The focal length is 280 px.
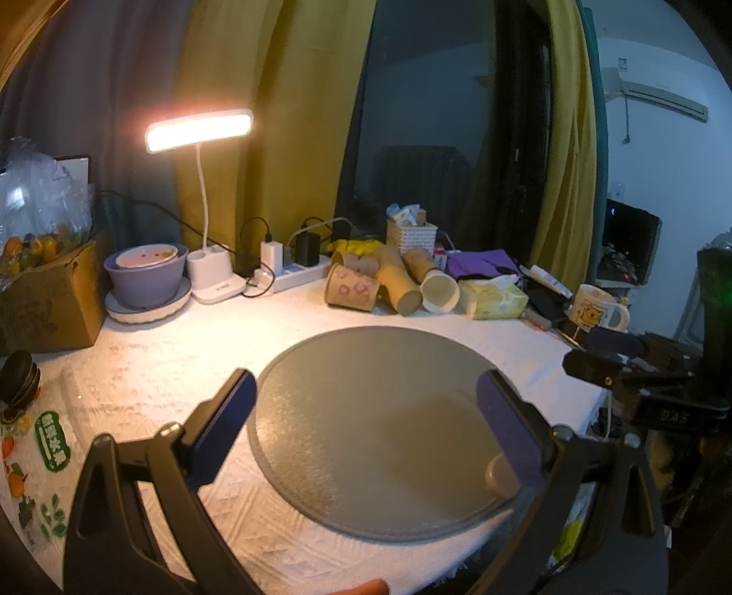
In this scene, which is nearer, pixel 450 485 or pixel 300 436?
pixel 450 485

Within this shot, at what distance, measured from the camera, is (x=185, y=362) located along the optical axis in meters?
0.298

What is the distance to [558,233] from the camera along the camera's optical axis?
97.1 cm

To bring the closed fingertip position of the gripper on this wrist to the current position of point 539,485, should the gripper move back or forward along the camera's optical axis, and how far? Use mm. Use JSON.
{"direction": "back", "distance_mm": 75}

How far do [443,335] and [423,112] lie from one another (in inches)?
27.85

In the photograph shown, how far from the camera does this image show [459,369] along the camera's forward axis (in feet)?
1.145

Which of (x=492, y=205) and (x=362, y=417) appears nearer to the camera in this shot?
(x=362, y=417)

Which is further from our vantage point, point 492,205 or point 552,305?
point 492,205

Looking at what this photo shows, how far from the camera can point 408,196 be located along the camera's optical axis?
2.713 ft

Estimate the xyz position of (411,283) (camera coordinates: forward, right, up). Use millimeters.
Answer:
(483, 80, 19)

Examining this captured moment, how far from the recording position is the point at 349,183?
26.31 inches

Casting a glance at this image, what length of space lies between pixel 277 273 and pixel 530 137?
121.0 centimetres

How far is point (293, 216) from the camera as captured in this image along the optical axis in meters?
0.571

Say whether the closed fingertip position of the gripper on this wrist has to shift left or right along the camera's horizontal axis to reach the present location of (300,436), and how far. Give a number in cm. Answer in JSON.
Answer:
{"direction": "left", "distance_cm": 6.1}

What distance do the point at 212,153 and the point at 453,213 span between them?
2.897 feet

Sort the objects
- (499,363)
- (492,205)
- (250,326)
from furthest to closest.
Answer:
(492,205) → (250,326) → (499,363)

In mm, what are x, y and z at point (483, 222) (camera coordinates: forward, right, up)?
(1192, 549, 337)

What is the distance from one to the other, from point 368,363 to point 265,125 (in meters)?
0.468

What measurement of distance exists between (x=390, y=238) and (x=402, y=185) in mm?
222

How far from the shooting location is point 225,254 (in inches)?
19.26

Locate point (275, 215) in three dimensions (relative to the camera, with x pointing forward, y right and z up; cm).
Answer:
(54.5, -18.8, 16.5)

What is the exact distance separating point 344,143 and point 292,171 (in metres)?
0.130

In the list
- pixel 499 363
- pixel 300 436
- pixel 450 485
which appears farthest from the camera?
pixel 499 363

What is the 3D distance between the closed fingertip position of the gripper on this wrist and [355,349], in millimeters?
249

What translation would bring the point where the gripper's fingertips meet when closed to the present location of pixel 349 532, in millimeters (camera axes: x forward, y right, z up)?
(22, -12, -142)

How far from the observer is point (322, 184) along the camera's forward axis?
57.3cm

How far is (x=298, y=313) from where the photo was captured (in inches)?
18.06
